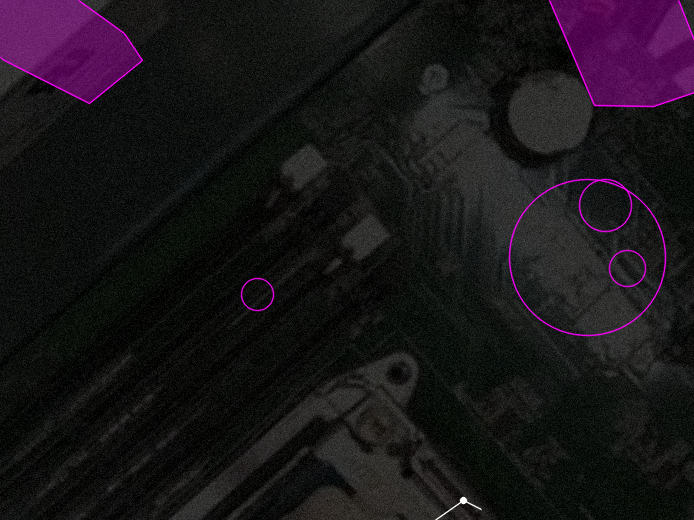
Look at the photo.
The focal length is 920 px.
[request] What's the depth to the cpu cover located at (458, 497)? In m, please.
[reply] Around 0.211 m
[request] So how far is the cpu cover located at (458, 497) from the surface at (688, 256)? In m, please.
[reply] Around 0.081 m
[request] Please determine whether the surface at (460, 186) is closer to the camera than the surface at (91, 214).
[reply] No
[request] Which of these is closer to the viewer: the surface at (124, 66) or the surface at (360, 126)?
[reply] The surface at (124, 66)
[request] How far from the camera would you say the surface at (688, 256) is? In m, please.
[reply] Around 0.230 m
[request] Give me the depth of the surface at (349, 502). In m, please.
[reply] Around 0.206 m
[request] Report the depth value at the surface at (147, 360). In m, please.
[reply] Around 0.209 m
